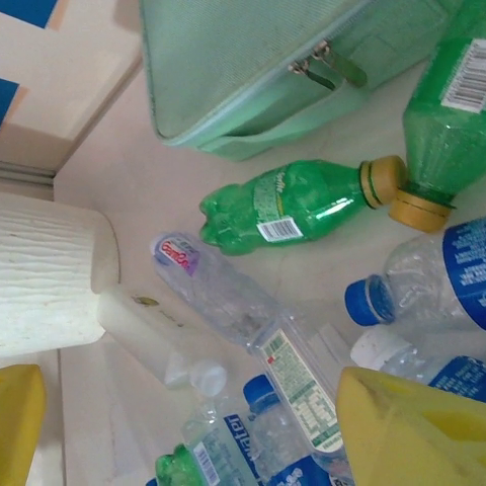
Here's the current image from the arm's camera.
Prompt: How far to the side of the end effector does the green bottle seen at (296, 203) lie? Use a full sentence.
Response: In the left-right direction, the green bottle seen at (296, 203) is displaced from the claw by 7 cm right.

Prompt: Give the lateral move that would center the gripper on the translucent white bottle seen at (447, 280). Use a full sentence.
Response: To be in line with the translucent white bottle seen at (447, 280), the fingertips should slide 13 cm right.

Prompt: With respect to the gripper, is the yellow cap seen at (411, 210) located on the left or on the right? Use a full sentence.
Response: The side of the gripper that the yellow cap seen at (411, 210) is on is the right.

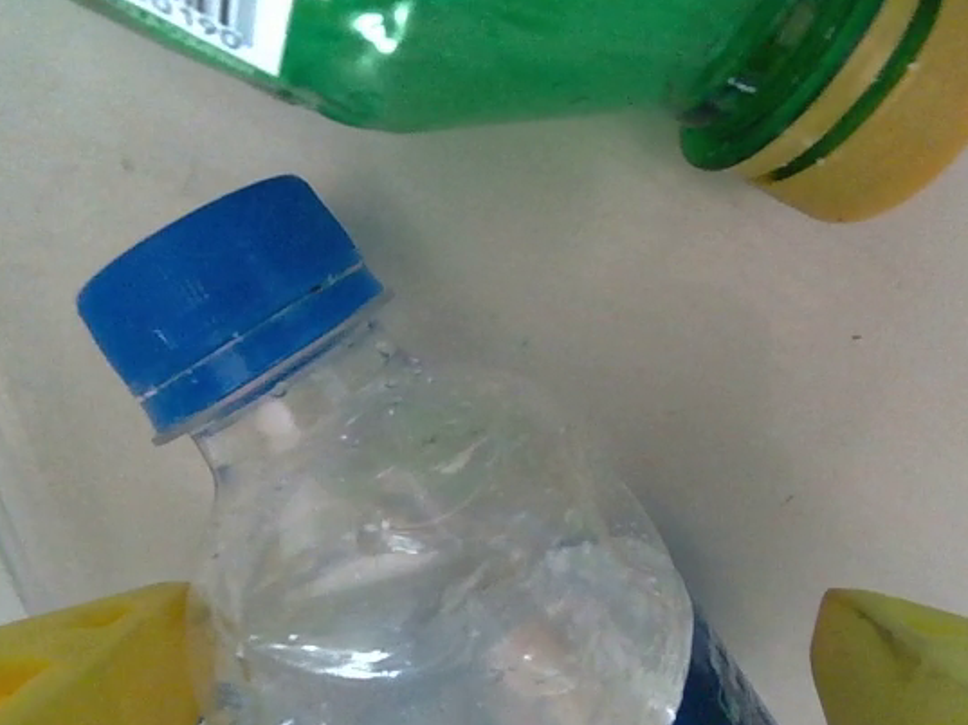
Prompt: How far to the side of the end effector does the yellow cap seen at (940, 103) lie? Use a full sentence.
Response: In the left-right direction, the yellow cap is displaced from the claw by 4 cm right.

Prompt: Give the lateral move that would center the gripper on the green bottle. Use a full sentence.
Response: To be in line with the green bottle, the fingertips should slide 3 cm right.

